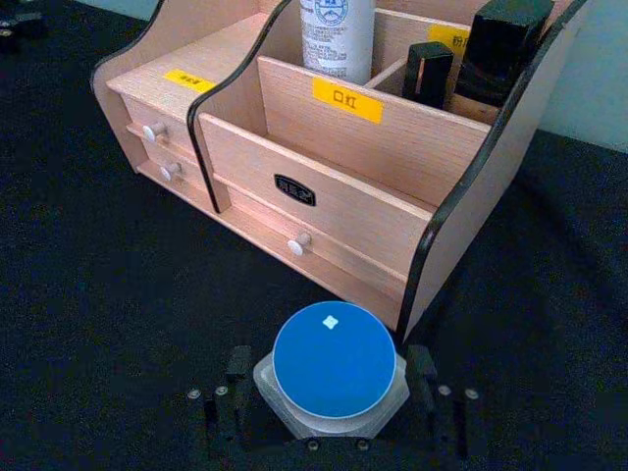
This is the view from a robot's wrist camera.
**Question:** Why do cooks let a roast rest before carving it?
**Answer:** Resting helps the meat hold on to its juices when it is cut.

**Question:** Which of the jar near <334, 359> and the spot at pixel <445, 43> is at the greater distance from the camera?
**Answer:** spot at pixel <445, 43>

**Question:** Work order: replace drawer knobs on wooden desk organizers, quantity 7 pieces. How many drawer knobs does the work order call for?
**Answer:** The work order calls for 7 drawer knobs.

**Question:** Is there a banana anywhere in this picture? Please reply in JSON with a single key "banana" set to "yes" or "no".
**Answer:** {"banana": "no"}

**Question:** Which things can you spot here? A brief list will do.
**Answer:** Wooden organizer, lidded jar, white canister, black containers, yellow labels, dark cloth

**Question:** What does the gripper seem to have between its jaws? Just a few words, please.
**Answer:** A jar with a blue lid

